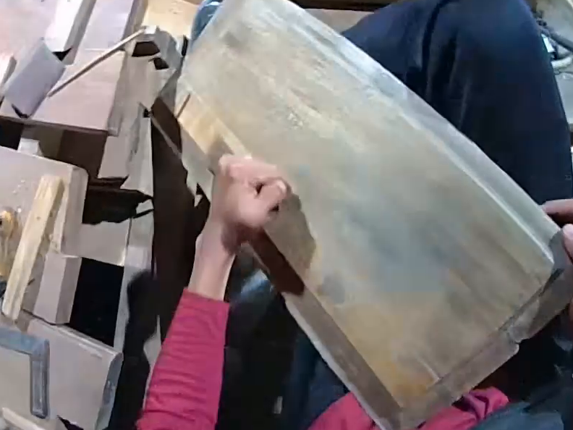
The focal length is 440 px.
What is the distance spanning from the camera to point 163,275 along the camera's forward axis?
0.781 m

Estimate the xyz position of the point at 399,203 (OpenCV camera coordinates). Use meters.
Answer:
(0.113, -0.010, 0.433)

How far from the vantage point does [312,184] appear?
0.496 metres

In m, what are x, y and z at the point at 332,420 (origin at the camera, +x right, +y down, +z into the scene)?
(0.060, 0.234, 0.468)

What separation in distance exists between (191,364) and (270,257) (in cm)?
15.7

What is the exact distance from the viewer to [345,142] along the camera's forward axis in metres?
0.469

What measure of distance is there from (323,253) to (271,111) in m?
0.181

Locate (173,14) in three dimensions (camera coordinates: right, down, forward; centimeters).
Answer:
(-26.0, -47.3, 94.7)

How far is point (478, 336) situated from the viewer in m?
0.386

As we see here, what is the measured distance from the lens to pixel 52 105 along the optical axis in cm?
55.2

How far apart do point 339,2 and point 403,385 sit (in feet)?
3.803

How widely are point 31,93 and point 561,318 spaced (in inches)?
29.76

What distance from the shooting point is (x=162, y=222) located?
0.770 metres

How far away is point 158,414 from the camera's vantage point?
44.2cm

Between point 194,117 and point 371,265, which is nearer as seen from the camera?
point 371,265

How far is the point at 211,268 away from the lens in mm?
483

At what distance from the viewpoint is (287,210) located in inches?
20.32

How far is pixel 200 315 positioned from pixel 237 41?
354 millimetres

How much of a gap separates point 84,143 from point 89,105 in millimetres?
131
